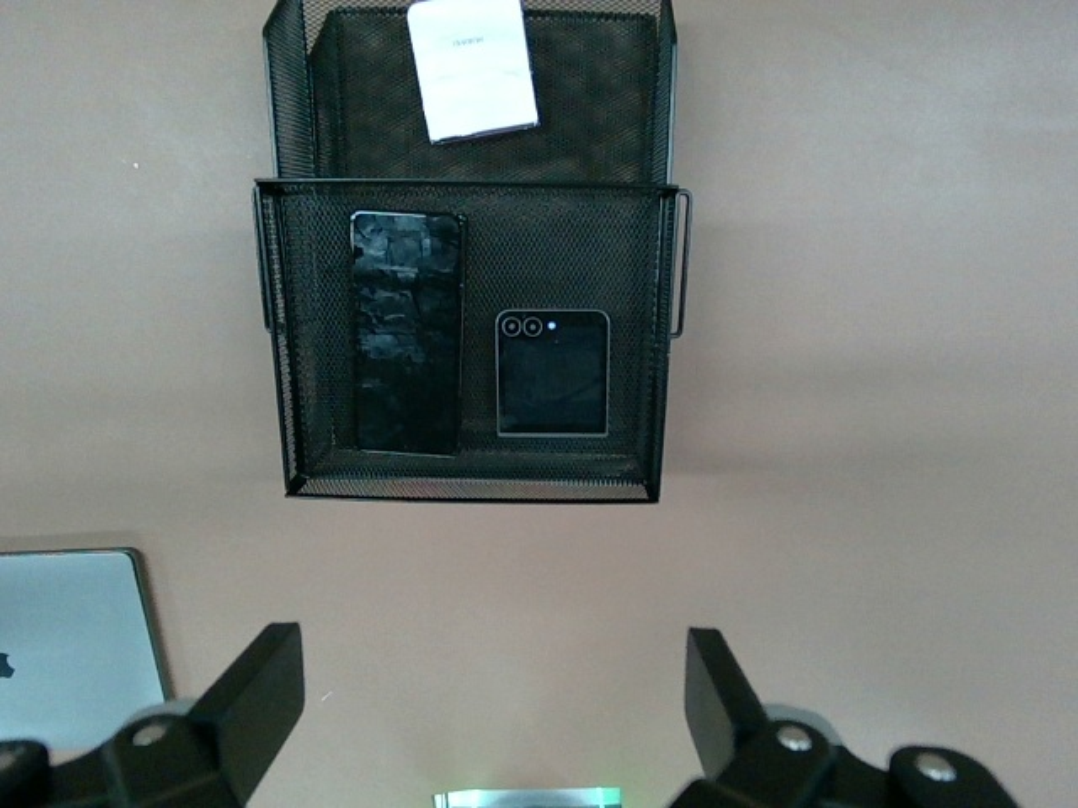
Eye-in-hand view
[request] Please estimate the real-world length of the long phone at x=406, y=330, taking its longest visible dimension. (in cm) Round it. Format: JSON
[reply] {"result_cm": 15}
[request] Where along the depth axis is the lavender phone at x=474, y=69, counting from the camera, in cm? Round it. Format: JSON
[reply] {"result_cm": 42}
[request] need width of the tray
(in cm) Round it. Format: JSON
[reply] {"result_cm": 25}
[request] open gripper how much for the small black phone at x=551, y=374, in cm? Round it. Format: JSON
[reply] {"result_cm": 7}
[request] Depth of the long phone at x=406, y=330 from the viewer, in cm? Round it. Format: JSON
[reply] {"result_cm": 41}
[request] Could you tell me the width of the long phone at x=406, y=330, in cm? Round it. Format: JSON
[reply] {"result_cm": 7}
